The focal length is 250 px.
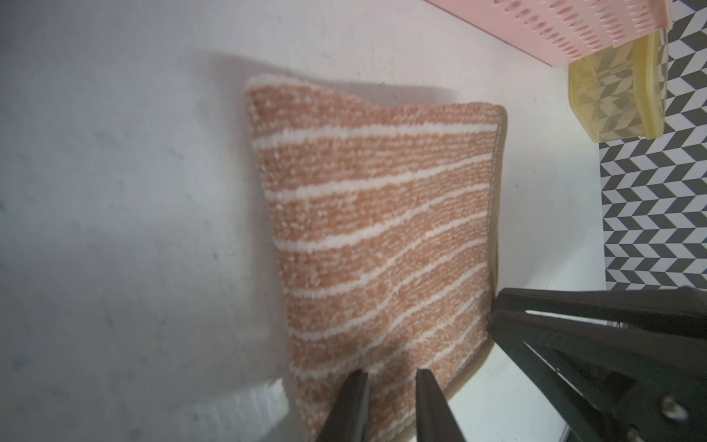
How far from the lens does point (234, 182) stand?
0.08 m

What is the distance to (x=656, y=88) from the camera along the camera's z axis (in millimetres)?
254

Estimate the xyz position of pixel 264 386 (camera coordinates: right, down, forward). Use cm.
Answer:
(-3.3, 4.9, 8.2)

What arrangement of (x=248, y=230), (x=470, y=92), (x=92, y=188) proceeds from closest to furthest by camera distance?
(x=92, y=188)
(x=248, y=230)
(x=470, y=92)

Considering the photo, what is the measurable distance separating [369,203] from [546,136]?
26.6cm

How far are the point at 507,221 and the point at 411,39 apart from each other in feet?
0.46

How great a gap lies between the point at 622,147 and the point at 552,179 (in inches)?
13.57

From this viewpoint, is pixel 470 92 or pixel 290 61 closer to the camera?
pixel 290 61

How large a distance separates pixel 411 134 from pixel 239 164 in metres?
0.06

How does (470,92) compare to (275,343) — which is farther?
(470,92)

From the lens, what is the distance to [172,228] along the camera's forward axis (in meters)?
0.07

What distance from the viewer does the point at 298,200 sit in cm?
7.2

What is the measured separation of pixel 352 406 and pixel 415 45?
0.506ft

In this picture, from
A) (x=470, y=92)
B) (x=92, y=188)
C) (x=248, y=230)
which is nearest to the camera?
(x=92, y=188)

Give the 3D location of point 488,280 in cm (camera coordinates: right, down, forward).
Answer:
(7.3, 2.8, 14.6)

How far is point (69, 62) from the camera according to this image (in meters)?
0.06

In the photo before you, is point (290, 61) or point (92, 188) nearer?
point (92, 188)

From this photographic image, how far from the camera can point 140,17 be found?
0.06 m

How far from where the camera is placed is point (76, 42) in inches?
2.26

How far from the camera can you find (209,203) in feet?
0.24

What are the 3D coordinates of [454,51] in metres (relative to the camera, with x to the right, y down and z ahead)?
(0.054, -0.101, 0.151)

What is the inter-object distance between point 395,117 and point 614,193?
0.62m

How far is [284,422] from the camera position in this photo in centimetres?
8.6
